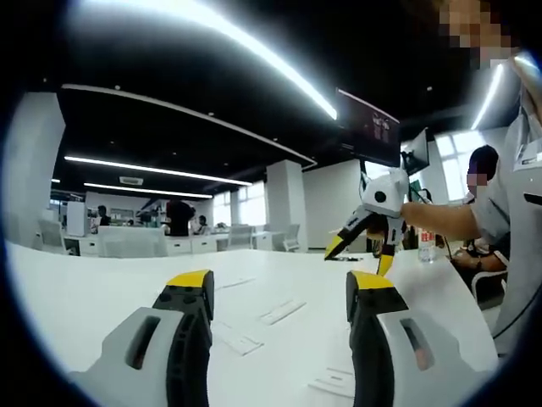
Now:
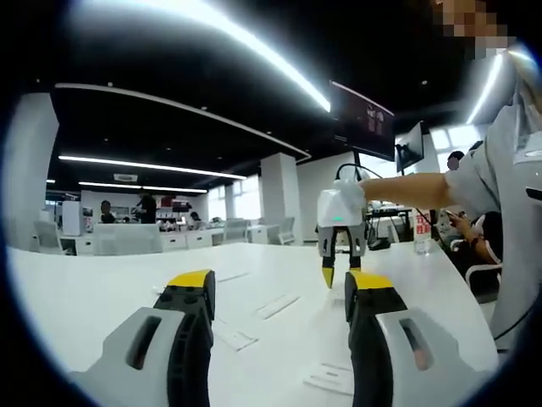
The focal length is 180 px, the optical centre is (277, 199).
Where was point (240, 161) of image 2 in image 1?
[245, 167]
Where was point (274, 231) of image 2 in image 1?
[279, 237]
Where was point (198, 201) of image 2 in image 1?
[203, 206]
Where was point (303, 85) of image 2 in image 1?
[309, 92]
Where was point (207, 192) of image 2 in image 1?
[212, 197]
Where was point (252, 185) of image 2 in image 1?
[258, 191]
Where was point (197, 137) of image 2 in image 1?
[204, 143]
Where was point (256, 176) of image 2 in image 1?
[261, 183]
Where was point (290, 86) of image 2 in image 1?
[297, 93]
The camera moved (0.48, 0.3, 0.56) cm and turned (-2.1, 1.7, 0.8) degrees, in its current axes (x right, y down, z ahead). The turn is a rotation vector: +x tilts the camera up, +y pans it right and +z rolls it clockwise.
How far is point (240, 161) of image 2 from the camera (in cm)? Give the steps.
Match in image 1: (245, 167)
Lens distortion: small
With the camera's turn undone = (245, 167) rotated by (2.1, -1.7, -0.8) degrees = (239, 160)
Parallax in x = 239 - 240 = -1 px, too small to triangulate
Depth ~ 523.9 cm
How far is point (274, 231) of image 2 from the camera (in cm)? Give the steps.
Match in image 1: (279, 237)
Lens distortion: small
With the camera's turn undone = (279, 237) rotated by (2.1, -1.7, -0.8) degrees = (274, 230)
Parallax in y = 230 - 231 = -1 px, too small to triangulate
Depth ~ 387.6 cm
